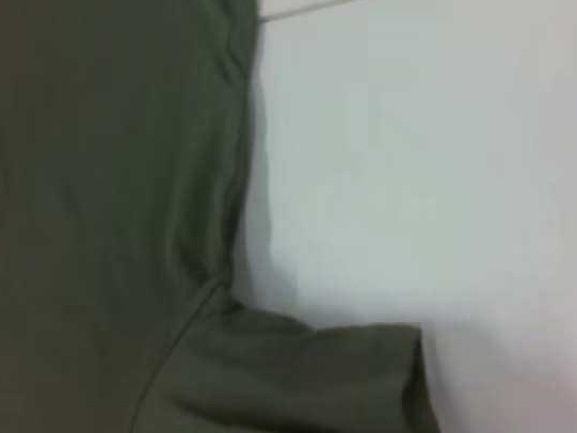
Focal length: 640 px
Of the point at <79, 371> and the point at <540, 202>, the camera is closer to the point at <540, 202>.
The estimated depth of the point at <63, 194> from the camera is 36.5 centimetres.
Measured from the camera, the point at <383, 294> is 28.5 centimetres away.
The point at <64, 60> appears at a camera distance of 40.8 centimetres.
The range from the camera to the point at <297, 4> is 36.0 centimetres.
